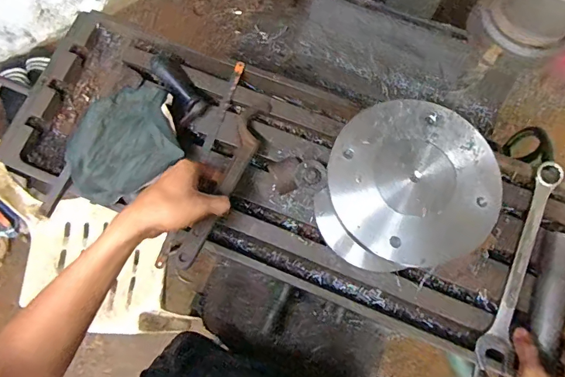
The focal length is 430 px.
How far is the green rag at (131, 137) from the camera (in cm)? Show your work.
Edges: (65, 168), (171, 120)
Real span ≈ 15.6 cm
Apparent span = √((171 − 65)² + (168 − 120)²) = 116 px
Depth = focal length × real span / apparent span = 430 × 15.6 / 116 = 57.8 cm
